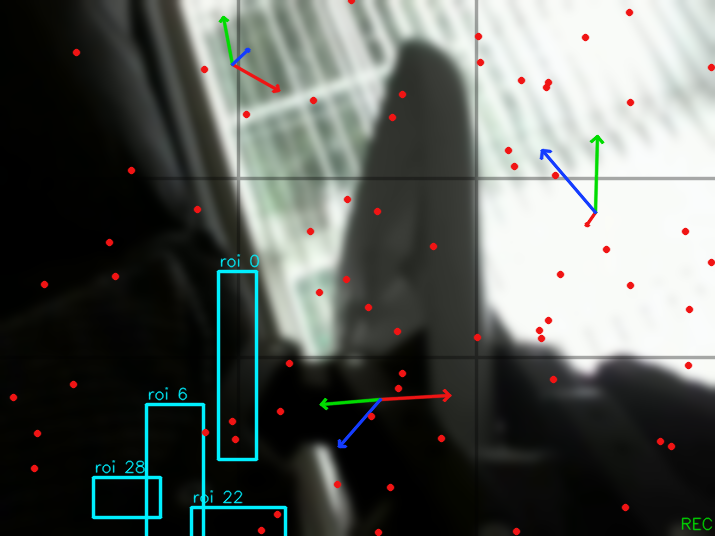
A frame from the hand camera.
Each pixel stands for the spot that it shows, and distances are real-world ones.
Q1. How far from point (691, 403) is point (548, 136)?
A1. 881 mm.

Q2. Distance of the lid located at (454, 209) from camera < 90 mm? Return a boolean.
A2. False

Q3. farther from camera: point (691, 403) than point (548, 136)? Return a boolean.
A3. False

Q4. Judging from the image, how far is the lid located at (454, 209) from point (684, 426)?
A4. 67 mm.

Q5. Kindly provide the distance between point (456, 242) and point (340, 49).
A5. 990 mm.

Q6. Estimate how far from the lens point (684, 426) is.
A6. 105 mm.

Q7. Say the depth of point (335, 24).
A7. 1052 mm.

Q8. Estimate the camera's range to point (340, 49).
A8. 1034 mm.

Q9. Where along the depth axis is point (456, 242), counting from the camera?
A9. 133 mm.

